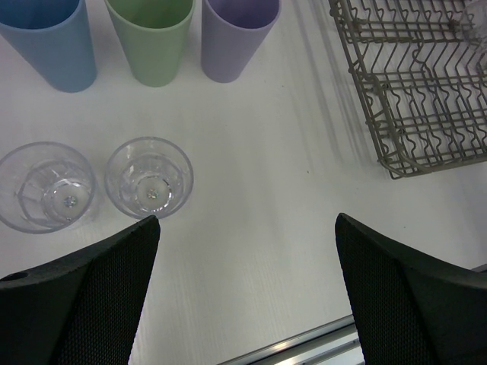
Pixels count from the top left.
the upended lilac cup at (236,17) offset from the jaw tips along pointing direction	13 in
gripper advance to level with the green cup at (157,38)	9 in
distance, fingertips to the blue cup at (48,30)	10 in
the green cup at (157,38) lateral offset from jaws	left by 3 in
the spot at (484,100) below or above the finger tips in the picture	above
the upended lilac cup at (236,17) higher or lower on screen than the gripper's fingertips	higher
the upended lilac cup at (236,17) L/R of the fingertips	left
